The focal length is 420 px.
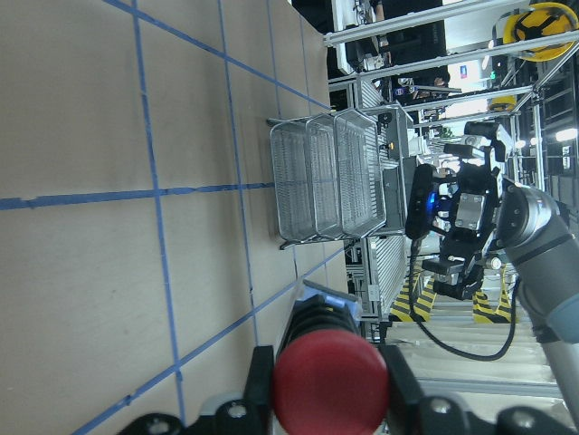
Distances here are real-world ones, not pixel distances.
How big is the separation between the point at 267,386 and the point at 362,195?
0.95 meters

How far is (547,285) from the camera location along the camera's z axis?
0.46 meters

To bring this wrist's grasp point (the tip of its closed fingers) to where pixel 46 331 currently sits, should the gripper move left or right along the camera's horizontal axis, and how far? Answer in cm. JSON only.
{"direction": "left", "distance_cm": 24.9}

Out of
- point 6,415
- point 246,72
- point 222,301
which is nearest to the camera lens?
point 6,415

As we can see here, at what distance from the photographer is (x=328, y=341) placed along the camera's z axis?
0.425 feet

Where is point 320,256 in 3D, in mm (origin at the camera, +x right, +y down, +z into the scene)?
(83, 106, 1213)

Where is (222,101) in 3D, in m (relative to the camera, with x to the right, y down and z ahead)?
(-0.125, -0.209, 0.749)

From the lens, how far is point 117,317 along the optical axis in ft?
1.60

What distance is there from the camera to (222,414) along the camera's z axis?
110 mm

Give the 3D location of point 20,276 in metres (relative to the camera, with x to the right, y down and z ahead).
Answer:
(-0.249, 0.053, 0.383)

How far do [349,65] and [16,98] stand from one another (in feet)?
5.77

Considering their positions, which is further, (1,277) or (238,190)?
(238,190)

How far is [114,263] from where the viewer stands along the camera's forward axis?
0.49 m

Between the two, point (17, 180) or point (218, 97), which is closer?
point (17, 180)

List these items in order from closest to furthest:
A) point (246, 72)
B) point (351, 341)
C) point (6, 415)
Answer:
1. point (351, 341)
2. point (6, 415)
3. point (246, 72)

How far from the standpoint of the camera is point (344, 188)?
0.93m

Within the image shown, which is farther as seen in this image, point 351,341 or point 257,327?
point 257,327

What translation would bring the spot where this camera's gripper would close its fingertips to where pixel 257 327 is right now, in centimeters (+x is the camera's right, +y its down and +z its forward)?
(-8.0, 15.2, 65.3)

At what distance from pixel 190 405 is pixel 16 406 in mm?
272

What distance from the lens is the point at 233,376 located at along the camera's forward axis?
28.40 inches

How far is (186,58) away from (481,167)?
0.49 m

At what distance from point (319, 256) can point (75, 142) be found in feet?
2.75

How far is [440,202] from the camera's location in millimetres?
430

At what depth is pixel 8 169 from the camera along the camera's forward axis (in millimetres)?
379

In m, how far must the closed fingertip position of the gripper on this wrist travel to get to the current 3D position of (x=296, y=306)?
0.03

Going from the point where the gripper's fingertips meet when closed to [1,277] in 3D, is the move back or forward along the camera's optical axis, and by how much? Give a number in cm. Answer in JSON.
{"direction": "forward", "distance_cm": 20.7}

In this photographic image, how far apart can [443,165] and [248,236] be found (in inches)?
17.73
